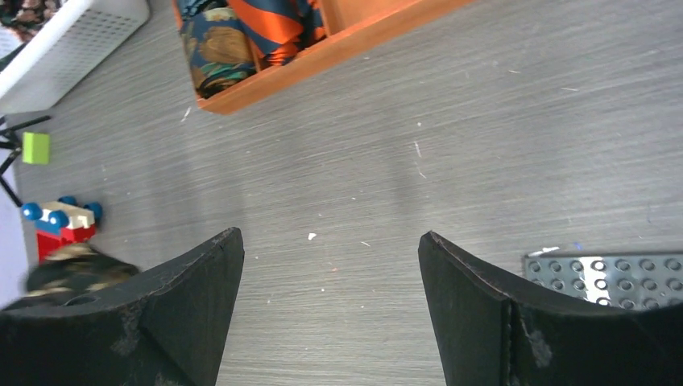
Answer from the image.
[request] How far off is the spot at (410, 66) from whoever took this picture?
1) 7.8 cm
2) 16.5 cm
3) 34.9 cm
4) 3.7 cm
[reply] 3
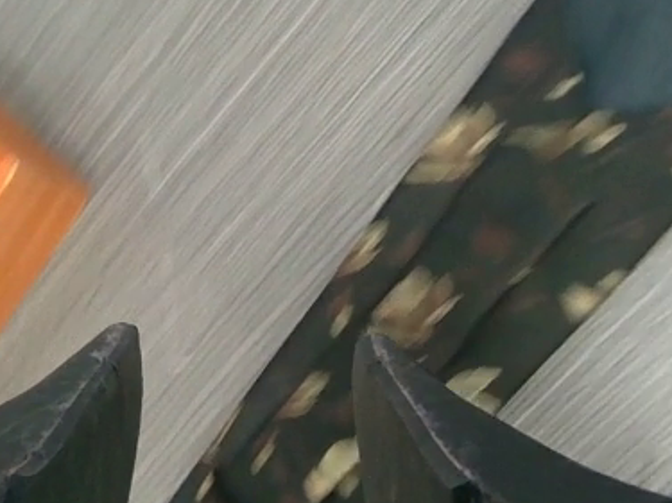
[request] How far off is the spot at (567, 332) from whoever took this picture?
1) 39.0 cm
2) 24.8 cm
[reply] 2
